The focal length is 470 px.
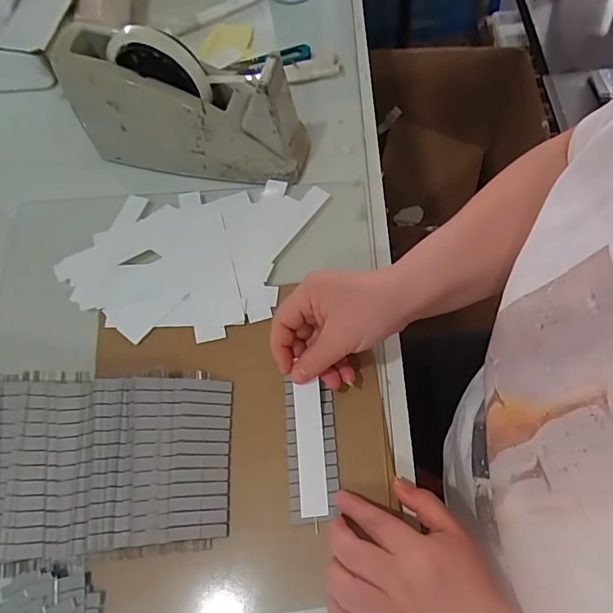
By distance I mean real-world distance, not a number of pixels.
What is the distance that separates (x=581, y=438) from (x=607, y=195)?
0.135 m

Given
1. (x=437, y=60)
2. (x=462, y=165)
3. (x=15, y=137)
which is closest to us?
(x=15, y=137)

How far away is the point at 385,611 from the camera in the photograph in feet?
0.889

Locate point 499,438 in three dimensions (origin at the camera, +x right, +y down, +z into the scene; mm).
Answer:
(129, 89, 290)

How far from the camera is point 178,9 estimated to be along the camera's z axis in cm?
71.5

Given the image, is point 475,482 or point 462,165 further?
point 462,165

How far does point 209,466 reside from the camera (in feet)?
1.202

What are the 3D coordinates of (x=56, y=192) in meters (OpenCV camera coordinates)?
(-0.345, -0.149, 0.749)

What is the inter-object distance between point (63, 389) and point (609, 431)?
377 mm

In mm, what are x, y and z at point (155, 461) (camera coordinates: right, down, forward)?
(-112, 120, 358)

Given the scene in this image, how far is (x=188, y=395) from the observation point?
0.390m

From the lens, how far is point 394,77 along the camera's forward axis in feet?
3.259

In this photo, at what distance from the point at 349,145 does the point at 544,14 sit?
1012 millimetres

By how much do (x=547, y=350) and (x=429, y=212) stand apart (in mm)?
925

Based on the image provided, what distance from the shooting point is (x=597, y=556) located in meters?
0.201

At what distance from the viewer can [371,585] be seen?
0.277m

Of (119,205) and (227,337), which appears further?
(119,205)

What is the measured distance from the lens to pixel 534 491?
0.248 metres

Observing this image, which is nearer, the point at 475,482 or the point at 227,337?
the point at 475,482

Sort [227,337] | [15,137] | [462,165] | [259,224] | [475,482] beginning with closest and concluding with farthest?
[475,482] → [227,337] → [259,224] → [15,137] → [462,165]

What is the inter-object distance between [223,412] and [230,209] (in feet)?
0.684

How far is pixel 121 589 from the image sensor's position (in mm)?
337

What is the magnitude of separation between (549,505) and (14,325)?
47.0cm
